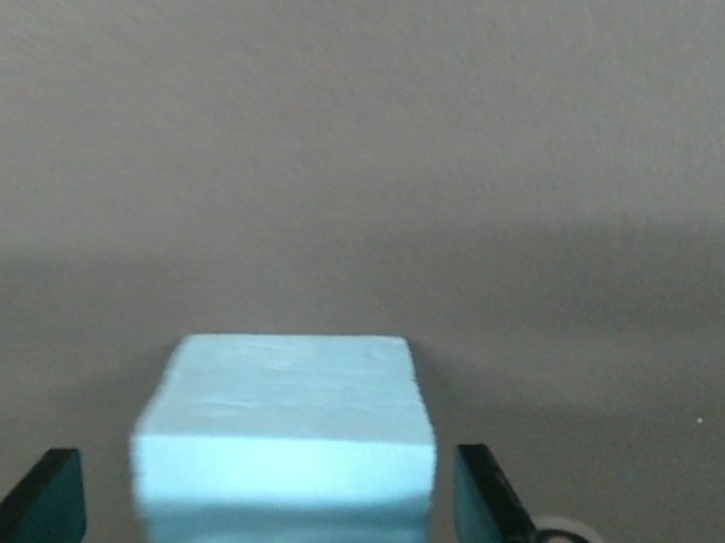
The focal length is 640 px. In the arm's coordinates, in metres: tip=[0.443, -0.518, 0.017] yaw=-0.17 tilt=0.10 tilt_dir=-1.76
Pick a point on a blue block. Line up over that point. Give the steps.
Blue block: pixel (282, 479)
Going straight down, the gripper lands at: (271, 488)
Offset right in the picture ≈ 0.004 m
Offset up in the picture ≈ 0.018 m
Picture right, in the arm's axes = (cos(yaw), sin(yaw)) = (cos(-0.17), sin(-0.17)) = (0.986, -0.169)
Picture up, in the arm's axes = (-sin(yaw), cos(yaw)) = (0.169, 0.986)
Move = offset right · picture right + offset up · picture up = 0.004 · (0.986, -0.169) + 0.018 · (0.169, 0.986) = (0.007, 0.017) m
New position = tip + move = (0.443, -0.518) + (0.007, 0.017) = (0.450, -0.501) m
Distance to move = √(0.007² + 0.017²) = 0.018 m
Lined up to begin with (within 0.02 m)? 0.018 < 0.02, so yes
